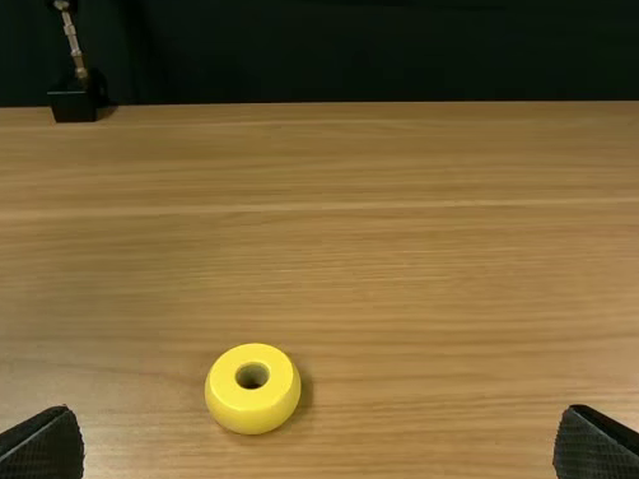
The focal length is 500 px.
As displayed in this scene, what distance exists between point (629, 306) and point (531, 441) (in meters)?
0.138

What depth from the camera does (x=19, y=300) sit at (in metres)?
0.321

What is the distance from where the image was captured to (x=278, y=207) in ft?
1.356

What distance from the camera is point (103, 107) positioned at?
58.5cm

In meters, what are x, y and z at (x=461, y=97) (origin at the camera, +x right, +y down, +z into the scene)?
(0.193, -0.193, 0.678)

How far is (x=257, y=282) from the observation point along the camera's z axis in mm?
337

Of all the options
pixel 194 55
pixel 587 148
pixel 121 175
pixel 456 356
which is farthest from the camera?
pixel 194 55

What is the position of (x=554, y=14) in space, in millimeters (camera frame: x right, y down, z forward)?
(291, -278, 617)

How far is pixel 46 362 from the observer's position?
279 millimetres

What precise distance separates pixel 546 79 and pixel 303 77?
0.323m

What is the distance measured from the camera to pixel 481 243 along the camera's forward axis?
0.375 metres

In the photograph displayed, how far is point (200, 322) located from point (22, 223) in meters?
0.196

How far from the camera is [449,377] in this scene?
0.274m

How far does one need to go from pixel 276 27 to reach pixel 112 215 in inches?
14.40

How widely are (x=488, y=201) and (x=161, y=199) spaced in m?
0.279

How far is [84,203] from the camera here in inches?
16.40

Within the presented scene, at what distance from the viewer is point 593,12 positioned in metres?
0.613

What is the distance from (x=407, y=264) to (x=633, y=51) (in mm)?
509

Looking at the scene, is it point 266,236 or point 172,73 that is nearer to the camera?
point 266,236

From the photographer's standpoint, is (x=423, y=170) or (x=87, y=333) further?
(x=423, y=170)

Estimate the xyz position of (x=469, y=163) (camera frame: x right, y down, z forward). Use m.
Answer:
(0.143, -0.073, 0.477)

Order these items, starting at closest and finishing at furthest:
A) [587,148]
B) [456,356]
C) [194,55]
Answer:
[456,356], [587,148], [194,55]

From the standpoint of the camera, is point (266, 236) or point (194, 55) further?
point (194, 55)
